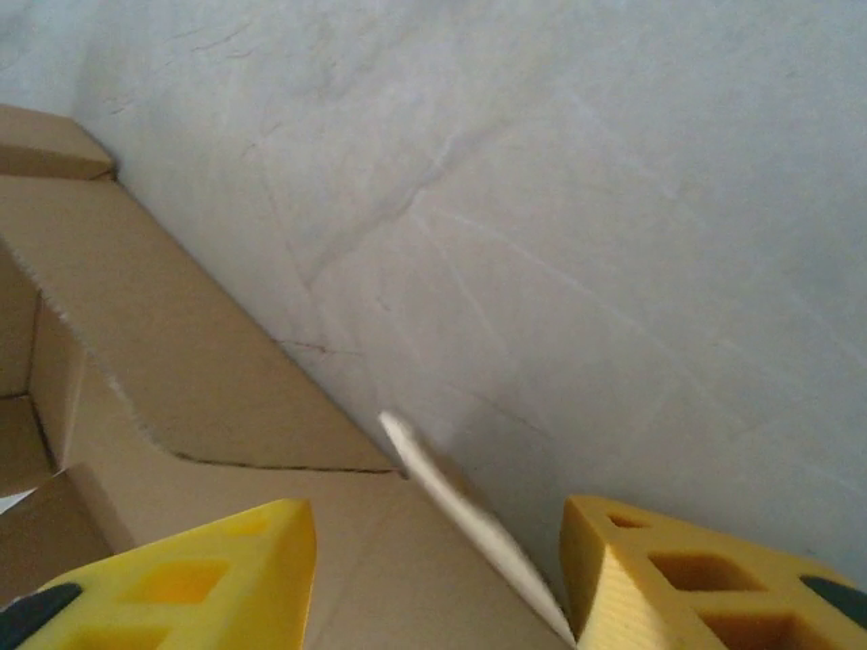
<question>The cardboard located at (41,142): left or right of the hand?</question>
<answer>With respect to the fingers, the cardboard located at (41,142) is located on the left.</answer>
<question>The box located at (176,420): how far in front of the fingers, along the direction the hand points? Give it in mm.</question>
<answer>The along-axis distance from the fingertips to the box located at (176,420) works out to 18 mm.</answer>
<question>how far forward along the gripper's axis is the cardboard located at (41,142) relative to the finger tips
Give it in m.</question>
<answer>The approach depth from the fingertips to the cardboard located at (41,142) is about 0.112 m.</answer>
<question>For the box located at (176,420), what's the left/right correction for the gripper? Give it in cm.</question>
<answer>Taken left-right from the claw, the box located at (176,420) is located 5.1 cm to the left.</answer>
